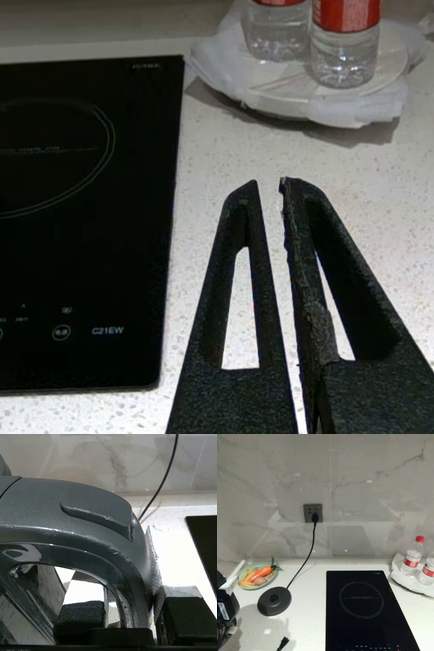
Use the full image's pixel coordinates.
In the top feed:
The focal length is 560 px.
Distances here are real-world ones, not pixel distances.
Measured point to point, pixel [29, 299] and pixel [365, 29] are thirty-seven centimetres apart.
The distance from the camera to pixel [29, 299] is forty-one centimetres.
By my estimate, pixel [98, 188] is fifty centimetres from the camera.
The estimated depth of pixel [418, 80] from the camera is sixty-one centimetres.
In this image, pixel [33, 65] is behind pixel [365, 29] by roughly sixteen centimetres.
In camera coordinates, pixel [314, 84] has a depth of fifty-six centimetres.
The straight-line distance between pixel [33, 65] and pixel [418, 80] is forty-four centimetres.
